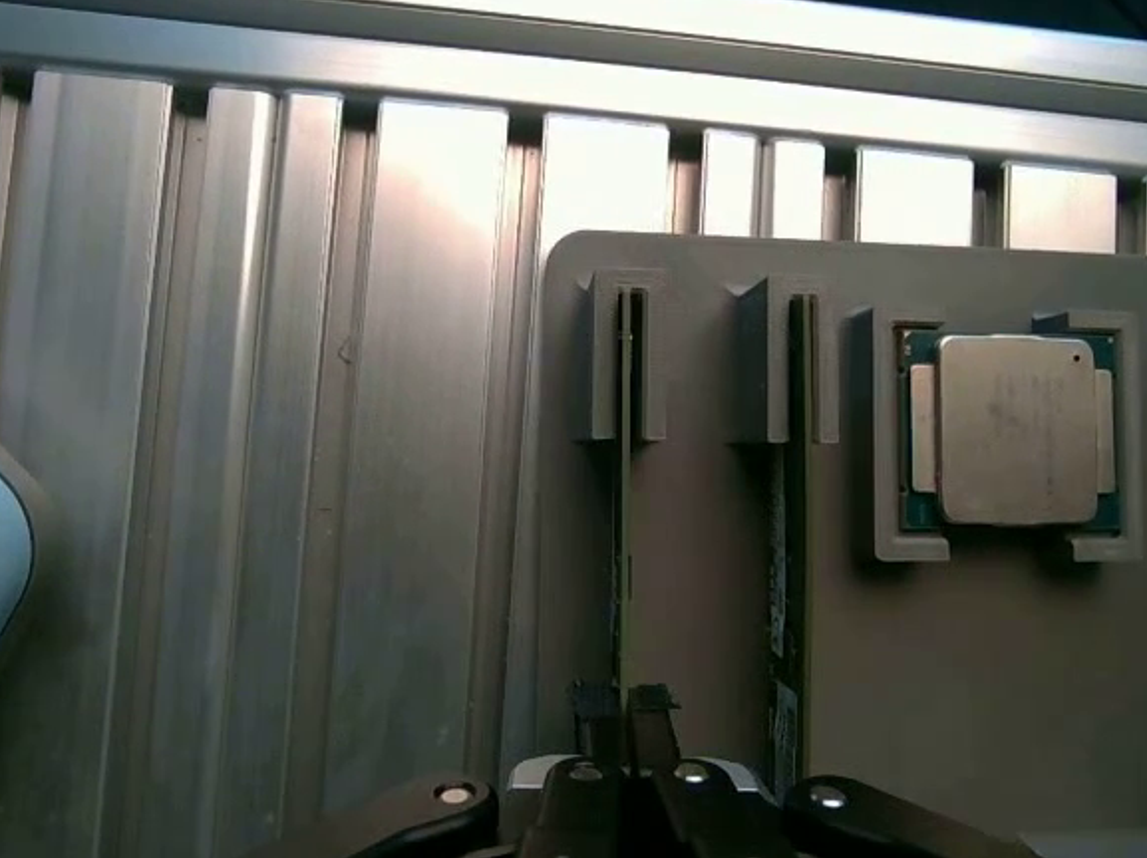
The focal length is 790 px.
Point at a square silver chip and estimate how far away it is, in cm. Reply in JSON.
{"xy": [1016, 412], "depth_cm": 17.4}
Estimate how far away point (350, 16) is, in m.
0.190
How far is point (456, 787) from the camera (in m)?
0.092
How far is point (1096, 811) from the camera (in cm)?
18.5
